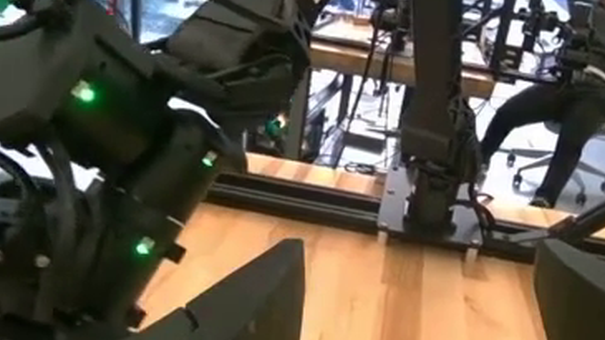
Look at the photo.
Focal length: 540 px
Q: If you measured straight from the surface at 431,140 to the surface at 4,70 with a ruler, what would you get? Reply in plain English.
A: They're about 17 inches apart.
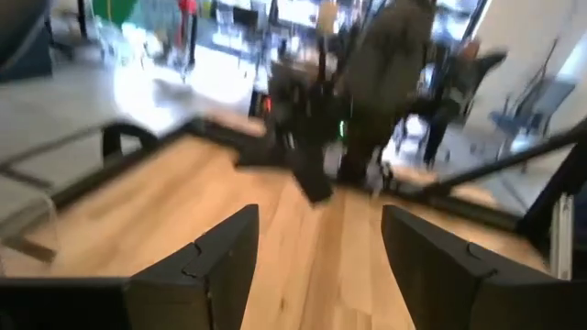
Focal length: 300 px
Q: If you measured straight from the surface at 462,163 to the surface at 492,130 with a ruler, what would you get? Reply in plain English.
A: They're about 31 inches apart.
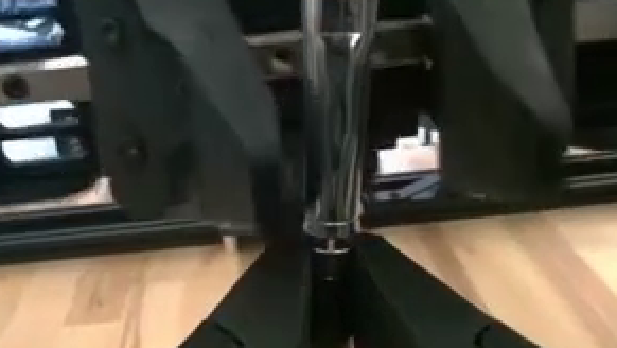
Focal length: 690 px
Q: If you measured straight from the surface at 147,310 to the surface at 28,281 with a ruler, what would you get? Reply in plain English.
A: They're about 5 inches apart.
